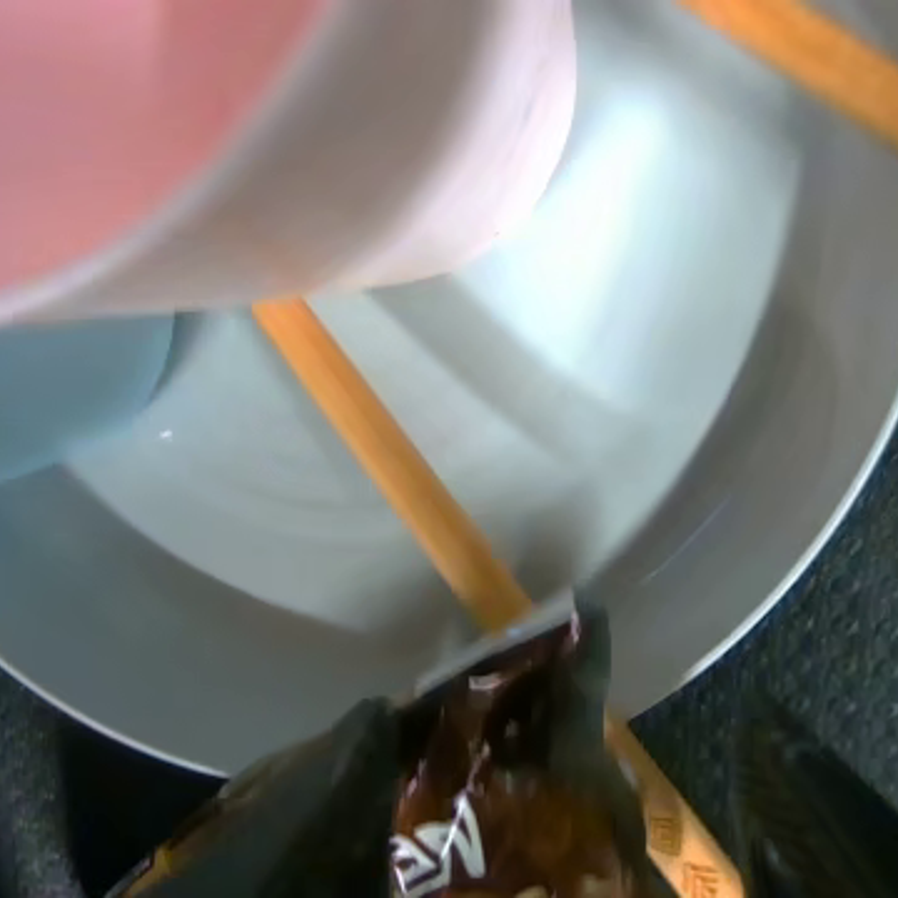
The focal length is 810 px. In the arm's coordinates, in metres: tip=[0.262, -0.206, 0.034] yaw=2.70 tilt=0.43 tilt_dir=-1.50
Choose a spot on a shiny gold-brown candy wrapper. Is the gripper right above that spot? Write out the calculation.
Shiny gold-brown candy wrapper: at (497, 786)
Spot straight below the gripper: (572, 722)
Error right in the image ~ -0.008 m
Error up in the image ~ -0.007 m
Image right, in the arm's axes = (cos(yaw), sin(yaw)) = (cos(2.70), sin(2.70)) = (-0.904, 0.427)
Image up, in the arm's axes = (-sin(yaw), cos(yaw)) = (-0.427, -0.904)
Move = error right * image right + error up * image up = -0.008 * (-0.904, 0.427) + (-0.007) * (-0.427, -0.904) = (0.010, 0.003) m
Target = tip + move = (0.262, -0.206) + (0.010, 0.003) = (0.272, -0.203) m
Length of the move = sqrt(0.010**2 + 0.003**2) = 0.010 m
Lined up (within 0.02 m)? 0.010 < 0.02, so yes
